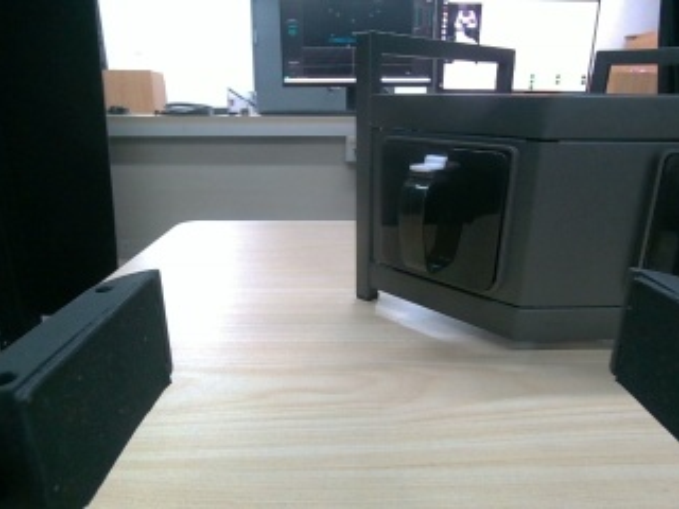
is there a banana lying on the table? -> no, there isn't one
Is the gap between the camera and the spot at pixel <77, 230> smaller than 60 inches? Reply YES or NO. -> YES
Does the spot at pixel <624, 100> lie beyond 5 inches of the camera? Reply YES or NO. -> YES
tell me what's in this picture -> a dark grey angular unit with glossy black panels sits on a light wood table between two black gripper fingers, with screens and cardboard boxes in the background.
I'd like the distance from the camera to the box at <576, 213>. Tell me briefly. -> 8.7 inches, roughly.
does the spot at pixel <325, 414> sit closer to the lens than the spot at pixel <242, 206> does
Reply YES or NO. -> YES
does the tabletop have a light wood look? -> yes, it has a pale wood grain surface.
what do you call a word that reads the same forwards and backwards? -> it's called a palindrome, like the word level.
